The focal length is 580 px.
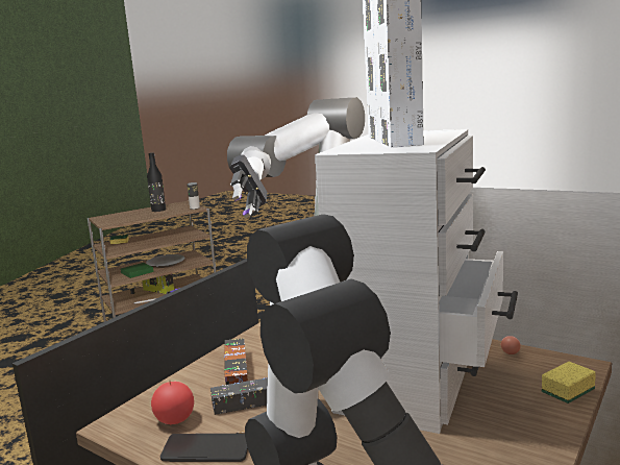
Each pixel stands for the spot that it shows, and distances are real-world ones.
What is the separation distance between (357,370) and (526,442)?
0.568 meters

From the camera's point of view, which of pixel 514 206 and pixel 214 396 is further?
pixel 514 206

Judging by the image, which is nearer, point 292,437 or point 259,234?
point 259,234

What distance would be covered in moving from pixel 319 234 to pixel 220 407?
1.843 ft

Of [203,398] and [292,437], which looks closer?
[292,437]

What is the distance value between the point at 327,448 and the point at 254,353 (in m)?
0.545

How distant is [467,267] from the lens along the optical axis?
1259 mm

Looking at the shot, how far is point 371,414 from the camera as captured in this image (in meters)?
0.582

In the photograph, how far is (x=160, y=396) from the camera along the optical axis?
3.499ft

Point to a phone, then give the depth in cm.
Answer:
[204, 447], 100.5 cm

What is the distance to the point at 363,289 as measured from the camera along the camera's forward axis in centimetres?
61.4

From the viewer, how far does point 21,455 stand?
2186mm

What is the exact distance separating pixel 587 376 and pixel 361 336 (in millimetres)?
735

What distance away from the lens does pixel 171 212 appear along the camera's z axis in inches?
114.35

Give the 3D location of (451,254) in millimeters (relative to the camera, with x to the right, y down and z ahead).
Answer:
(241, 38, 1008)

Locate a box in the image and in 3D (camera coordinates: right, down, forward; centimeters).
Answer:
(394, 55), at (13.9, -29.3, 96.7)

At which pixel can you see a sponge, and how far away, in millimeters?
(568, 382), 1108 millimeters

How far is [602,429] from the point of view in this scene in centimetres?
163.7

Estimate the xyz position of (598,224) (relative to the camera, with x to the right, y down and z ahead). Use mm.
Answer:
(723, -20, 1511)

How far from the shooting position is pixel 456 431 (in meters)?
1.038
